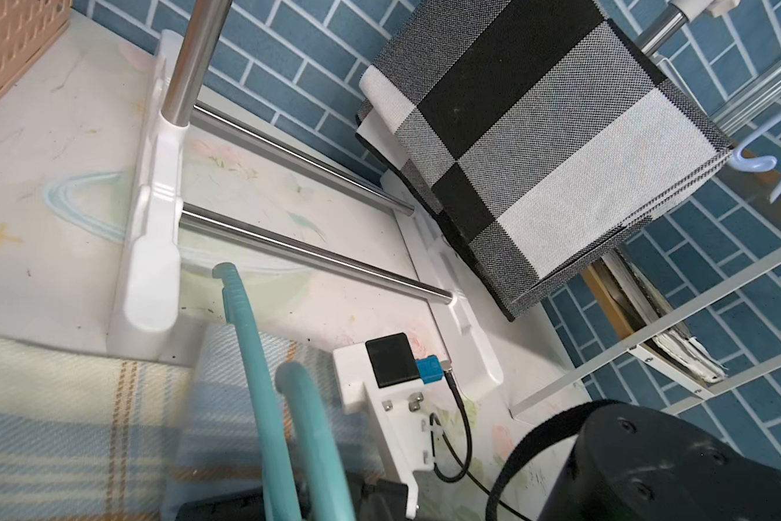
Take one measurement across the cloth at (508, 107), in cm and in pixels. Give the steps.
Actual size ≈ 30.9 cm
Edges: (417, 7), (626, 237)
Size in pixels = sqrt((626 - 417)^2 + (237 - 7)^2) = 311 px
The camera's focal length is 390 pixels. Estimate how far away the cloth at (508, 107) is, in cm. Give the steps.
Depth = focal length * actual size / size in pixels = 390 * 30.9 / 311 = 38.7 cm
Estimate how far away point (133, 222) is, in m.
0.281
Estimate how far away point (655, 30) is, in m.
0.379
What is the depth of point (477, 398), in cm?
46.1
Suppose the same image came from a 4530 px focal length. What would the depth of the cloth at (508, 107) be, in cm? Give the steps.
Depth = focal length * actual size / size in pixels = 4530 * 30.9 / 311 = 450.1 cm
